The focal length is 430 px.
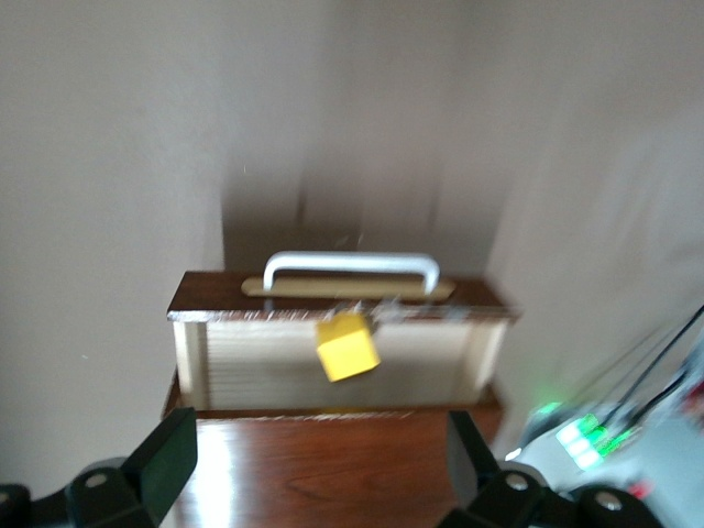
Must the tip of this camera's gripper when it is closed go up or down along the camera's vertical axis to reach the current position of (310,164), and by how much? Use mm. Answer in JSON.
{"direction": "up", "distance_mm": 178}

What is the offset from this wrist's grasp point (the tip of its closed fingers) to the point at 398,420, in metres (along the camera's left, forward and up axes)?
(-0.054, 0.252, -0.092)

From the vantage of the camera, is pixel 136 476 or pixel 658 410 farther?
pixel 658 410

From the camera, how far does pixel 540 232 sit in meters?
0.59

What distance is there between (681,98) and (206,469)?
68.6 centimetres

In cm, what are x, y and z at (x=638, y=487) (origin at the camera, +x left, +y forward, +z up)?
(-52.0, 77.4, -40.8)

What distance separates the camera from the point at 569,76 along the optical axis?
1.599 ft

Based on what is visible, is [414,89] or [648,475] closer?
[414,89]

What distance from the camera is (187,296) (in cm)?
37.0

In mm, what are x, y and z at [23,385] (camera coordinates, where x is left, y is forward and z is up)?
(467, 595, -169)

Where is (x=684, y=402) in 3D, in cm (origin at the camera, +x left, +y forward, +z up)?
(-62.0, 79.2, -25.6)

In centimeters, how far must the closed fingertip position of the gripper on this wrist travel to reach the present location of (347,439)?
27.6

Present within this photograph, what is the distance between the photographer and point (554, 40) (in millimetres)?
466

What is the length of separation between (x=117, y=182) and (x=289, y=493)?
0.39 meters

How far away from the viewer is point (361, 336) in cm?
41.4

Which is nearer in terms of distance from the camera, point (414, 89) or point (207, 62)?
point (207, 62)

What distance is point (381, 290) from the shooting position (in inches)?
16.27

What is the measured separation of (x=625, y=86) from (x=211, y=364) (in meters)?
0.57

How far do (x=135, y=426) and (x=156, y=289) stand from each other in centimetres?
26.0

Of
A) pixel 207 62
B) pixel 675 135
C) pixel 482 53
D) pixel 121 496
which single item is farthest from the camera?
pixel 675 135

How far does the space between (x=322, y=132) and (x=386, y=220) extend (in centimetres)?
13.6

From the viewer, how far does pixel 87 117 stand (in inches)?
17.43

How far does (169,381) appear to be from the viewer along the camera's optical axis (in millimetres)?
623

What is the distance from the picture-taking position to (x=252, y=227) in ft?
1.73

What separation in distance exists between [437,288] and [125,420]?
0.54m

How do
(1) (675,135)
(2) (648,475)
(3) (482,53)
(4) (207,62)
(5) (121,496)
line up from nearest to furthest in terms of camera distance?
(5) (121,496) → (4) (207,62) → (3) (482,53) → (1) (675,135) → (2) (648,475)

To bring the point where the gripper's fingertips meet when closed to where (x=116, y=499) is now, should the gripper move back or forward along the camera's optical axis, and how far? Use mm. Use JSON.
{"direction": "back", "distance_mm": 65}
